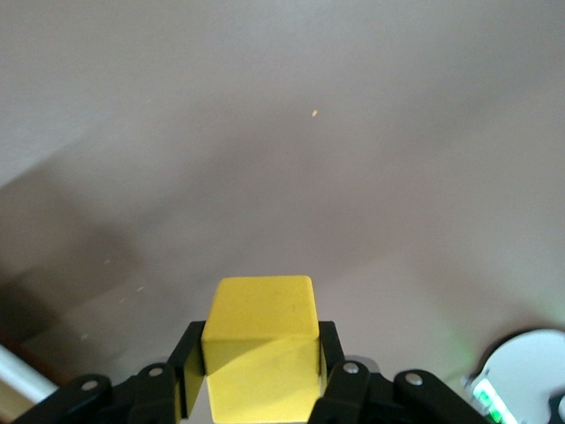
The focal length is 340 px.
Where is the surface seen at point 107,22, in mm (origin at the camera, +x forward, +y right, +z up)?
(312, -164, 176)

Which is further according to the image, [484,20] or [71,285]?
[71,285]

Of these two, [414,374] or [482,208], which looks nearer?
[414,374]

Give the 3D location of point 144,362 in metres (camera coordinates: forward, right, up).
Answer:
(0.503, -0.208, -0.221)

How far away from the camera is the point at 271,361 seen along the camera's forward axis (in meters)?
0.144

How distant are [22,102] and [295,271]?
0.350 metres

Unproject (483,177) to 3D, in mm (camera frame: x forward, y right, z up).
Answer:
(400, 234, 43)

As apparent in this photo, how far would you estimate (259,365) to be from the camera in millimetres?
144

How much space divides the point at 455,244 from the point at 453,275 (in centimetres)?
5.0

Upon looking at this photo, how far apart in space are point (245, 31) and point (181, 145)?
132mm

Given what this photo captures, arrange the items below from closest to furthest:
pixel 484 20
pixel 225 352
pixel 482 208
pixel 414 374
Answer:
pixel 414 374 < pixel 225 352 < pixel 484 20 < pixel 482 208

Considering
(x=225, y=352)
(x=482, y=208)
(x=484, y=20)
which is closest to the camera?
(x=225, y=352)

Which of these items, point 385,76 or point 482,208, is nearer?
point 385,76

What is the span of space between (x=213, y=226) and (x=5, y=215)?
0.775 ft

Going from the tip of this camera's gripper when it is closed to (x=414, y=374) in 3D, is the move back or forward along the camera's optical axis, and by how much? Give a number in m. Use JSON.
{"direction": "back", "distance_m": 0.057}

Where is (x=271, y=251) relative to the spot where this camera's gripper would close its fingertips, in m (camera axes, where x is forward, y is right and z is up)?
(0.266, -0.006, 0.012)

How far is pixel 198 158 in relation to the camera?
0.374 metres

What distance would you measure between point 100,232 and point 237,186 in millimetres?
176

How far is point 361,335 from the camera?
502 mm

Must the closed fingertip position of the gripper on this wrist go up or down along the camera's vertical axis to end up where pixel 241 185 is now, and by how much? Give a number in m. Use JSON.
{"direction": "up", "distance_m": 0.091}

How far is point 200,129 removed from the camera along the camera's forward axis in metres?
0.360

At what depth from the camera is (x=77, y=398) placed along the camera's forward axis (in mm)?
99

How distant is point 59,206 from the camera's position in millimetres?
388

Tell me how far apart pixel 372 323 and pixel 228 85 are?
1.227 feet

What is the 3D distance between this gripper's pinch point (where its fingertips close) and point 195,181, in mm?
257

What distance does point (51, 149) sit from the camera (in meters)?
0.361

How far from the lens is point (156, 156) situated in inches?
14.58
